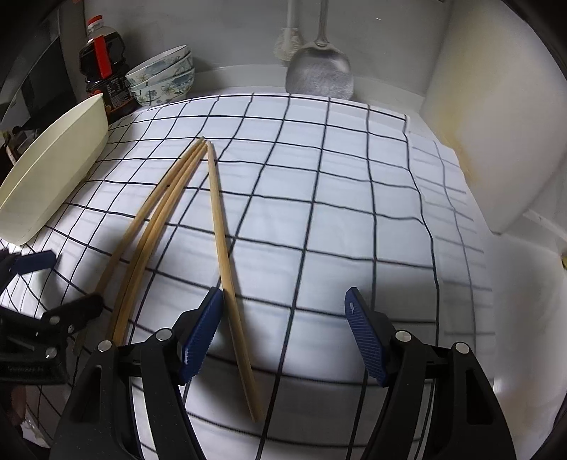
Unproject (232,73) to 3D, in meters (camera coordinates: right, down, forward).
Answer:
(-0.094, -0.302, 0.296)

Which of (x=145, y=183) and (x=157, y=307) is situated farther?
(x=145, y=183)

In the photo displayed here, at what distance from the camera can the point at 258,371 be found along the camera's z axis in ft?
0.328

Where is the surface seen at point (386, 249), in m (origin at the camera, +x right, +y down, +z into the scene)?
(0.069, 0.005, 0.137)

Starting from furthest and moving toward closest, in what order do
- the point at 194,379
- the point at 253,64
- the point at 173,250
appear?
the point at 253,64, the point at 173,250, the point at 194,379

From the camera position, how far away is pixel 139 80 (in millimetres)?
205

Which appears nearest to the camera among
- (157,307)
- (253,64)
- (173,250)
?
(157,307)

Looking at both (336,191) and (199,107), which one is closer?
(336,191)

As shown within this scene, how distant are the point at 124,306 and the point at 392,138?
11.37 inches

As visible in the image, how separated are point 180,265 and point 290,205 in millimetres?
88

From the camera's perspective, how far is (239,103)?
0.735ft

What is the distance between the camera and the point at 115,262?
0.424 ft

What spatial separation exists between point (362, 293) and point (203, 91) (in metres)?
0.413

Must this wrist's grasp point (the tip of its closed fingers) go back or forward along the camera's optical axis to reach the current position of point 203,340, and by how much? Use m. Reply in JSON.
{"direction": "back", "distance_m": 0.047}

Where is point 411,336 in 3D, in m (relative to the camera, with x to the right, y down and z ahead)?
(0.050, 0.037, 0.069)

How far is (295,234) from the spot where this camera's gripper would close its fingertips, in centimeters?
4.4

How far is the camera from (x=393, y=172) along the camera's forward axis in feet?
0.602

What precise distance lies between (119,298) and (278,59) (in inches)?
15.49

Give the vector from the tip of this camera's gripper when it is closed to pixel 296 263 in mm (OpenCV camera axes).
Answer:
(6, -23, 5)

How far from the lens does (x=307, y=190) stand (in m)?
0.166

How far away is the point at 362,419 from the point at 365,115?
0.276 m

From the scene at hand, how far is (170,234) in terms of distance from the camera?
14.4 centimetres

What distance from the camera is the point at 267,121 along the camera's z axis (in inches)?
8.53

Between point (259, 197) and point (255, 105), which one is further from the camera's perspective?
point (255, 105)

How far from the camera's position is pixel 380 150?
0.198m

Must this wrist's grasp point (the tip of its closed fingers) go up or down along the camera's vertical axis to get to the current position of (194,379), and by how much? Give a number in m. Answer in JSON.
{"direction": "down", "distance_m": 0.040}

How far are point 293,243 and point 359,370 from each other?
88 mm
